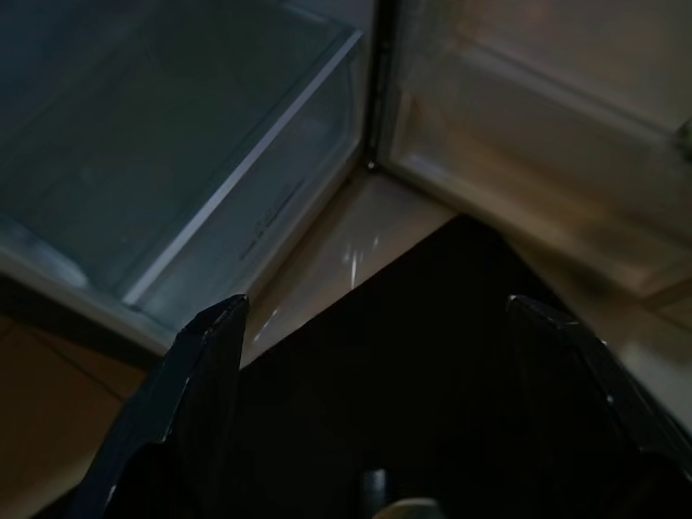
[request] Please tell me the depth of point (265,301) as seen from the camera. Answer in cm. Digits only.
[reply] 72.2
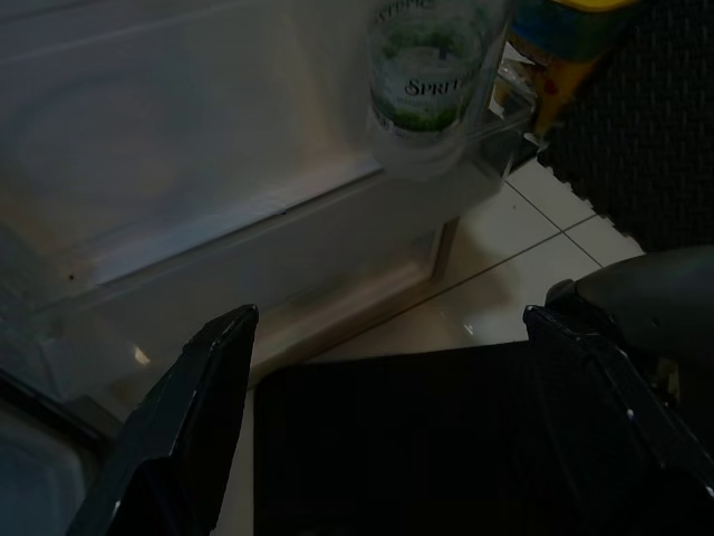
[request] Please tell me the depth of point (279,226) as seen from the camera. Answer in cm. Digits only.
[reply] 35.3
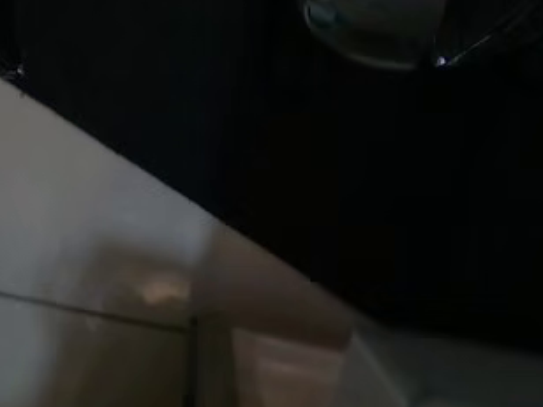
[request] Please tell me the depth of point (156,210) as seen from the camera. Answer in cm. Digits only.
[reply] 64.3
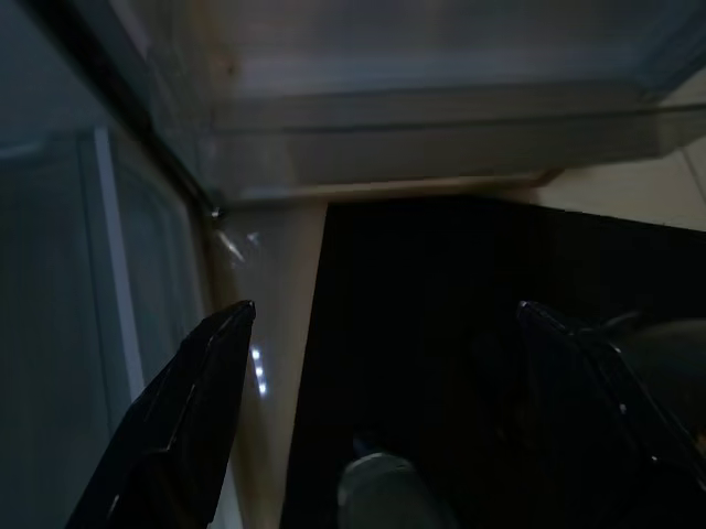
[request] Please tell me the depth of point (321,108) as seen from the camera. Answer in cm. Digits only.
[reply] 37.4
